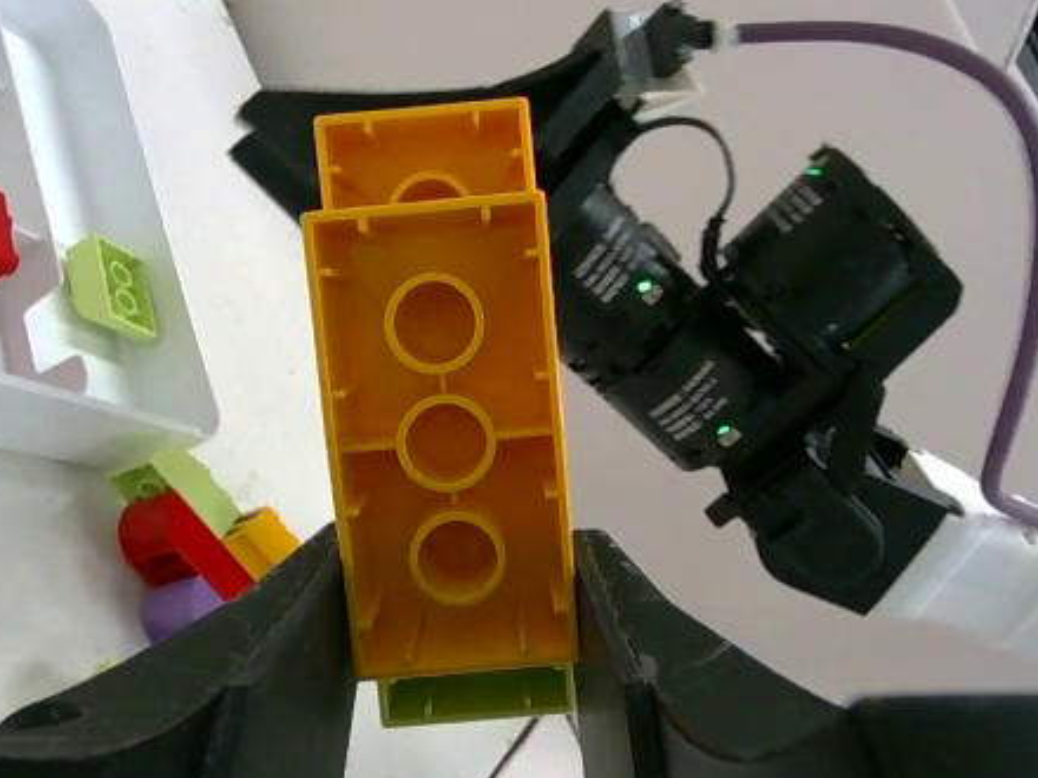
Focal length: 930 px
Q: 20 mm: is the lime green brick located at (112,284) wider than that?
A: yes
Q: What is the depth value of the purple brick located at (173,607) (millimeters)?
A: About 381 mm from the camera.
